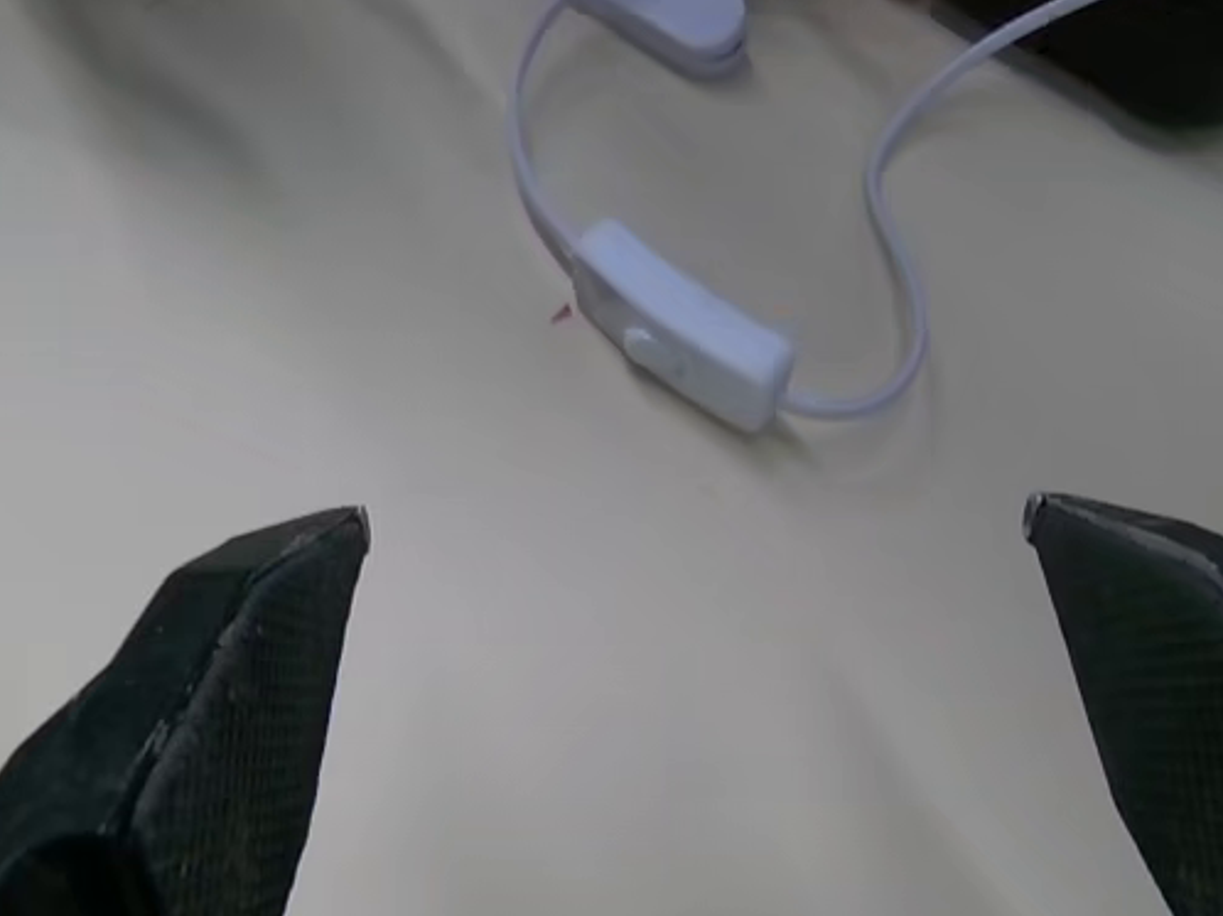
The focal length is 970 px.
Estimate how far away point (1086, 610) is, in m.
0.09
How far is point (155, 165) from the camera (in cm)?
24.6
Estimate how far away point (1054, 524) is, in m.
0.10
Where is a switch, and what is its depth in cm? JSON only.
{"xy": [683, 327], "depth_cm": 22.8}
